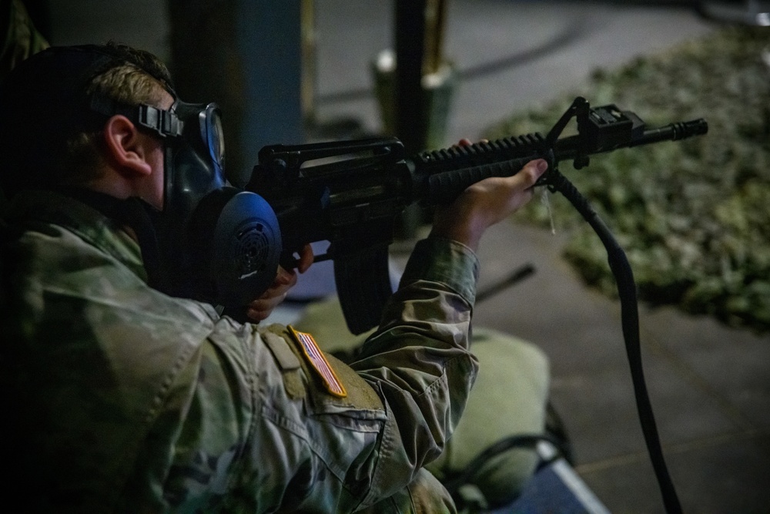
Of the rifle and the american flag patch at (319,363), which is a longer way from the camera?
rifle

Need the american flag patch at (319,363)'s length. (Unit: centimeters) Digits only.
9

